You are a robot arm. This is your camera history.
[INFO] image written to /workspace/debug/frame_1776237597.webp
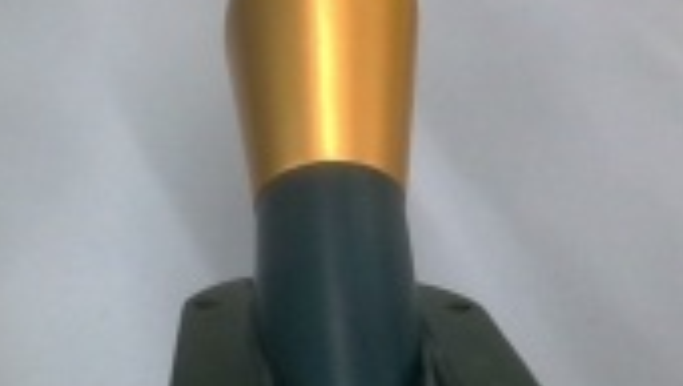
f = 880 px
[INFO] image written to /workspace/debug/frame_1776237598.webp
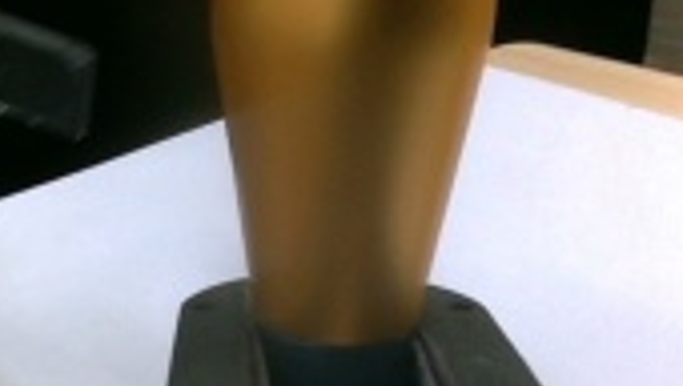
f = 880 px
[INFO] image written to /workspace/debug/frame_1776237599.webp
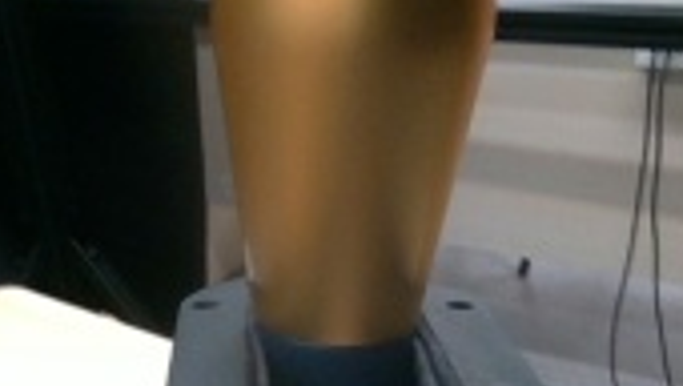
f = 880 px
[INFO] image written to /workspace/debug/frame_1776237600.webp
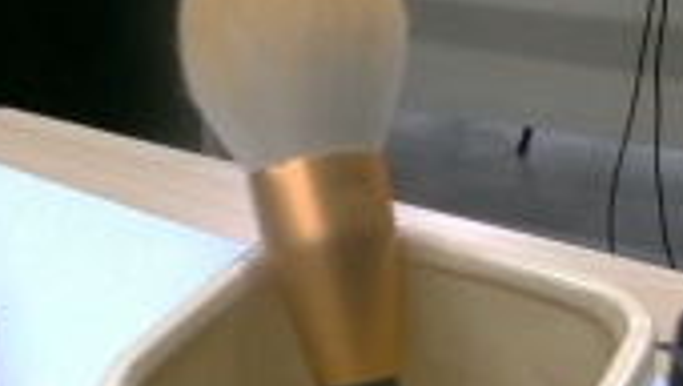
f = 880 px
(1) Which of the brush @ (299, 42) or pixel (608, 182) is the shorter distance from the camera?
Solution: the brush @ (299, 42)
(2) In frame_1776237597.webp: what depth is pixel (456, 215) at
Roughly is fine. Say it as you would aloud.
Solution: one hundred eighty-eight millimetres
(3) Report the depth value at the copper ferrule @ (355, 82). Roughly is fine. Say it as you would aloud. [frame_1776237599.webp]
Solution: seventy-two millimetres
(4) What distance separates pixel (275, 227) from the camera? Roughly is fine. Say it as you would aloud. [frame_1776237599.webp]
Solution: seventy-seven millimetres
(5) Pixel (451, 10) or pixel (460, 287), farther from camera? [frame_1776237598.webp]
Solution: pixel (460, 287)
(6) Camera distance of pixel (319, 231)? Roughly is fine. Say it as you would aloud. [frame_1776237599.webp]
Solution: seventy-six millimetres
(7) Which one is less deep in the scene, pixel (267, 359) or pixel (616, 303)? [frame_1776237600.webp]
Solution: pixel (616, 303)
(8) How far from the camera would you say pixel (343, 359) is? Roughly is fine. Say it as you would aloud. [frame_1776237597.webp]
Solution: seventy-three millimetres
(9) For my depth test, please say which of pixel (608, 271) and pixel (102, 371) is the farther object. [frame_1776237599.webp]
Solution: pixel (608, 271)
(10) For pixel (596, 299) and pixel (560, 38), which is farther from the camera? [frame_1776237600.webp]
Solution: pixel (560, 38)
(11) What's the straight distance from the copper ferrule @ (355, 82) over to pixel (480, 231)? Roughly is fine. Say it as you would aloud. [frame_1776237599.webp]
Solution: one thousand five hundred twelve millimetres
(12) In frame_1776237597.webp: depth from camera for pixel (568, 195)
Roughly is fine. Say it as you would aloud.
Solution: one hundred eighty-nine millimetres
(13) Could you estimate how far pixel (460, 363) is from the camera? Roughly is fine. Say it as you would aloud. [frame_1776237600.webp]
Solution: one hundred ninety-one millimetres
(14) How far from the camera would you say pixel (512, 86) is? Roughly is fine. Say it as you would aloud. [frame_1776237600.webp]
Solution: one thousand five hundred nineteen millimetres
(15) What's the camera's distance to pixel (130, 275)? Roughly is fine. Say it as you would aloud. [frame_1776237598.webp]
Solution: four hundred six millimetres
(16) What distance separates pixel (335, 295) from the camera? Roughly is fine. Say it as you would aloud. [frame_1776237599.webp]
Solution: seventy-eight millimetres
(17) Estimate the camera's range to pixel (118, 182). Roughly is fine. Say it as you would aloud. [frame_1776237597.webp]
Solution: one hundred ninety-five millimetres
